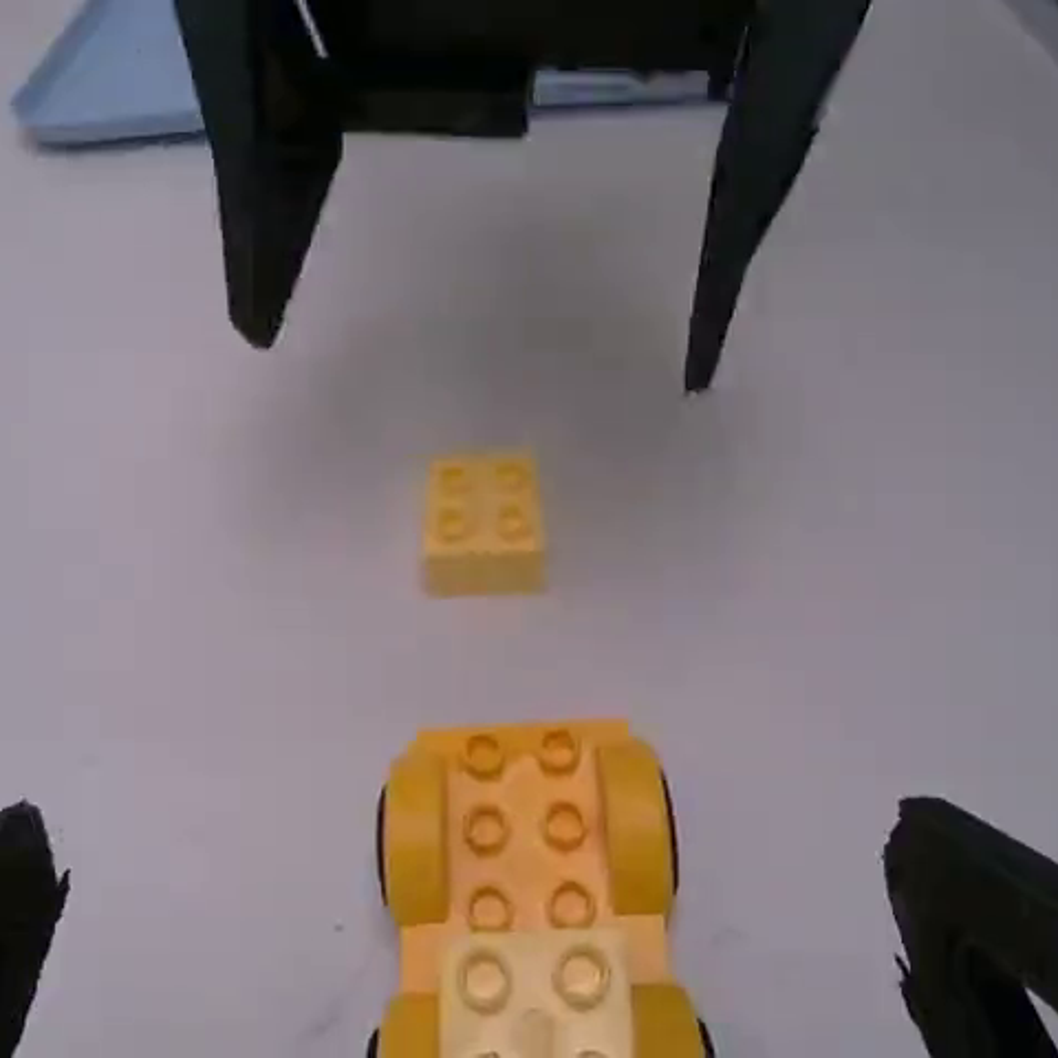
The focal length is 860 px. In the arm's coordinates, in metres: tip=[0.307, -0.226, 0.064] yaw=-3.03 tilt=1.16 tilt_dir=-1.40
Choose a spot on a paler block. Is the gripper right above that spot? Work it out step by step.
Paler block: pixel (534, 999)
Going straight down, the gripper lands at: (531, 987)
Error right in the image ≈ 0.000 m
Error up in the image ≈ -0.002 m
Image right, in the arm's axes = (cos(yaw), sin(yaw)) = (cos(-3.03), sin(-3.03)) = (-0.994, -0.111)
Image up, in the arm's axes = (-sin(yaw), cos(yaw)) = (0.111, -0.994)
Move = error right · image right + error up · image up = 0.000 · (-0.994, -0.111) + (-0.002) · (0.111, -0.994) = (0.000, 0.002) m
New position = tip + move = (0.307, -0.226) + (0.000, 0.002) = (0.307, -0.224) m
Distance to move = √(0.000² + 0.002²) = 0.002 m
Lined up (within 0.02 m)? 0.002 < 0.02, so yes
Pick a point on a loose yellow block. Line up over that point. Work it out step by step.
Loose yellow block: pixel (486, 527)
Going straight down, the gripper lands at: (531, 987)
Error right in the image ≈ -0.007 m
Error up in the image ≈ 0.115 m
Image right, in the arm's axes = (cos(yaw), sin(yaw)) = (cos(-3.03), sin(-3.03)) = (-0.994, -0.111)
Image up, in the arm's axes = (-sin(yaw), cos(yaw)) = (0.111, -0.994)
Move = error right · image right + error up · image up = -0.007 · (-0.994, -0.111) + 0.115 · (0.111, -0.994) = (0.020, -0.114) m
New position = tip + move = (0.307, -0.226) + (0.020, -0.114) = (0.327, -0.340) m
Distance to move = √(0.020² + (-0.114)²) = 0.116 m
Already lined up (within 0.02 m)? 0.116 ≥ 0.02, so no
